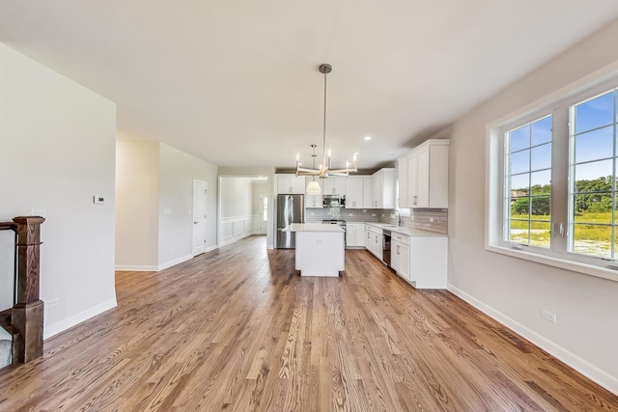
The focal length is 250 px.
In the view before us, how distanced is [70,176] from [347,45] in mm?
3076

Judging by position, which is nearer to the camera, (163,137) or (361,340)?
(361,340)

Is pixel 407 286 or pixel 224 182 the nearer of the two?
pixel 407 286

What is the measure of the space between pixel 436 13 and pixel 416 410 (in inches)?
103

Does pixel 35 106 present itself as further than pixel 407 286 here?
No

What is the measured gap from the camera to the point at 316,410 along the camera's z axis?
159 cm

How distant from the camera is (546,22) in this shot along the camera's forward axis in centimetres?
179

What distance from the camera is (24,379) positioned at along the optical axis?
73.4 inches

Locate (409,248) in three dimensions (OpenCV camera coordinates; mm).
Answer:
(1619, 682, 4070)

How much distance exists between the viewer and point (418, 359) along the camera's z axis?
2141mm

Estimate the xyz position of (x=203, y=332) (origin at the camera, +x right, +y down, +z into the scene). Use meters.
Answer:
(-1.08, 1.29, 2.59)

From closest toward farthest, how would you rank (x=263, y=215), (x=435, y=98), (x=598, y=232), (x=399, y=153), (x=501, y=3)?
(x=501, y=3) → (x=598, y=232) → (x=435, y=98) → (x=399, y=153) → (x=263, y=215)

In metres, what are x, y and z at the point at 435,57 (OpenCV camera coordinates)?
(1.10, -1.29, 2.20)

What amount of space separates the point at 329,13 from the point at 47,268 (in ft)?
11.2

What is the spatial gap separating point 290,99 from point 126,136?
11.6 ft

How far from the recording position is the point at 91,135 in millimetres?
2926

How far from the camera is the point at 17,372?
194 centimetres

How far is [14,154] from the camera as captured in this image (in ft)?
7.27

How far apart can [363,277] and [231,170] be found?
17.1 feet

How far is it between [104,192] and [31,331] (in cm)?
160

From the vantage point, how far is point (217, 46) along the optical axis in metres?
2.08

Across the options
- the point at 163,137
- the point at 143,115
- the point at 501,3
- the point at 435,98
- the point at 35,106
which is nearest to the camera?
the point at 501,3

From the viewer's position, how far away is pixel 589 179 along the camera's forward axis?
206 cm
